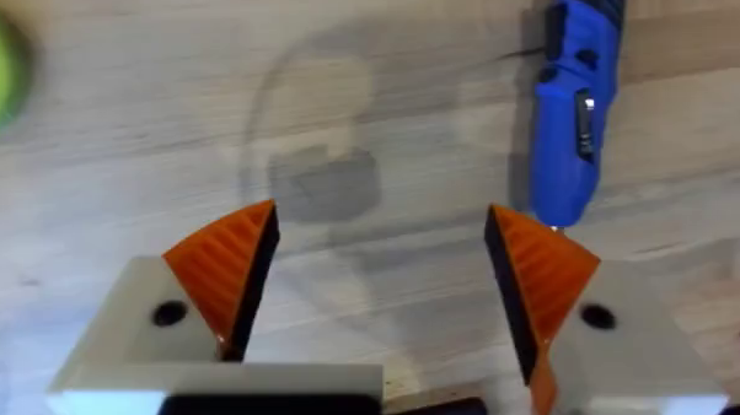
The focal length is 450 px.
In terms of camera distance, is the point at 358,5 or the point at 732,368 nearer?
the point at 358,5

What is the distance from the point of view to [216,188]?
0.323m

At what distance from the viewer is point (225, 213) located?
0.327m

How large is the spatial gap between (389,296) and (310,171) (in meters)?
0.117

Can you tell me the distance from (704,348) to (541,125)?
27.2cm

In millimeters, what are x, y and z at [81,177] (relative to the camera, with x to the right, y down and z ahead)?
(-199, -21, 311)

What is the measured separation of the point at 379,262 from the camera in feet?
1.142

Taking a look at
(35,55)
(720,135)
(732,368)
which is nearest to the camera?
(35,55)

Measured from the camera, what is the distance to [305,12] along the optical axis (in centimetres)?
30.4

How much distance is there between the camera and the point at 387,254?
34.8 cm

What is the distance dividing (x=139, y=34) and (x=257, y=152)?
107 millimetres

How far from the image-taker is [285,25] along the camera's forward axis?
0.304 metres

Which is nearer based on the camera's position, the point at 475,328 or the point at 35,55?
the point at 35,55

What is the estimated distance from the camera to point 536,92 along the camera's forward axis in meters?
0.311

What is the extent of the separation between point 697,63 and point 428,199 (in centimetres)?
23.1

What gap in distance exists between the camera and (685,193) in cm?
36.3

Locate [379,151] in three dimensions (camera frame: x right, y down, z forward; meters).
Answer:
(0.007, -0.041, 0.329)

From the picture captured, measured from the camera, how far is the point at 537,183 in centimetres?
31.9

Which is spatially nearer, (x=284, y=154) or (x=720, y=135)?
(x=284, y=154)

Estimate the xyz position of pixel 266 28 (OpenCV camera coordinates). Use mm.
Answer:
(-71, -122, 303)

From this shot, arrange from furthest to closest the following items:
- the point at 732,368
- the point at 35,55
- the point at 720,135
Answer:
the point at 732,368, the point at 720,135, the point at 35,55

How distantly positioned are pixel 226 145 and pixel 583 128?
0.798 ft
